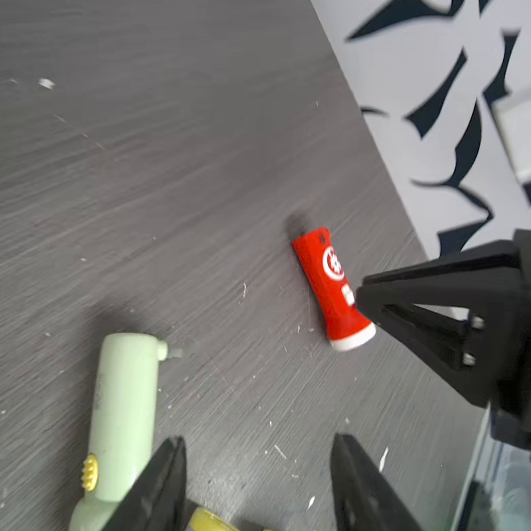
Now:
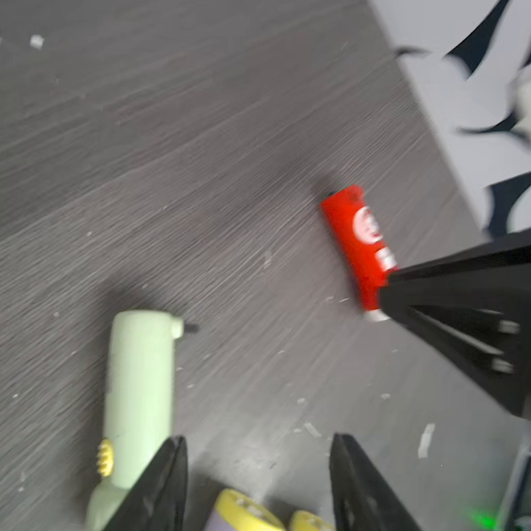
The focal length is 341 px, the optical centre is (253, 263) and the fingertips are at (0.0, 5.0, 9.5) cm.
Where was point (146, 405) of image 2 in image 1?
[132, 422]
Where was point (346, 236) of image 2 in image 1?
[315, 271]
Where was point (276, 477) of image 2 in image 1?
[246, 497]
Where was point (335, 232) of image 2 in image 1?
[305, 268]
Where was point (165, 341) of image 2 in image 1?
[151, 362]
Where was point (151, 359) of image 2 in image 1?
[137, 379]
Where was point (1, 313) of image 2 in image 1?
out of view
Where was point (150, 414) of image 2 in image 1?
[135, 431]
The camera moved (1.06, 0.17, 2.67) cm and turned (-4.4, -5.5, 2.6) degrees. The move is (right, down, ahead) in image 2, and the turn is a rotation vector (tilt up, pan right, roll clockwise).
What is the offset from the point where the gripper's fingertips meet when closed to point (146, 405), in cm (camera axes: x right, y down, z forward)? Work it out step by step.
Match in image 1: (132, 422)
Lens distortion: small
Corrected for the turn = (132, 422) rotated by (4.4, 5.5, -2.6) degrees = (177, 392)
Disparity in x = 177 − 146 = 31 px
Pixels from centre = 177 − 253 = -76 px
Depth = (focal length × move right − pixels from centre × move ahead) / disparity = (341 × 1.06 − (-76) × 2.67) / 31 = (361.46 − (-202.92)) / 31 = 564.38 / 31 = 18.2 cm
Right of the camera ≈ -5.7 cm
Down from the camera ≈ 7.1 cm
From the fingertips = (right, down, depth) − fingertips = (-5.7, 7.1, 18.2) − (0.0, 5.0, 9.5) = (-5.7, 2.1, 8.7) cm
Between the fingers? no
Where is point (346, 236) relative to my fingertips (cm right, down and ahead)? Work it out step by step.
Match in image 1: (315, 271)
Lens distortion: small
Corrected for the turn = (315, 271) rotated by (4.4, 5.5, -2.6) degrees = (349, 241)
Disparity in y = 241 − 236 = 5 px, too small to triangulate
Depth by eye ≈ 30.8 cm
Right of the camera = (x − centre x) × depth / focal length = (346 − 253) × 30.8 / 341 = 8.4 cm
Down from the camera = (y − centre y) × depth / focal length = (236 − 263) × 30.8 / 341 = -2.4 cm
From the fingertips = (right, down, depth) − fingertips = (8.4, -2.4, 30.8) − (0.0, 5.0, 9.5) = (8.4, -7.4, 21.3) cm
Between the fingers? no
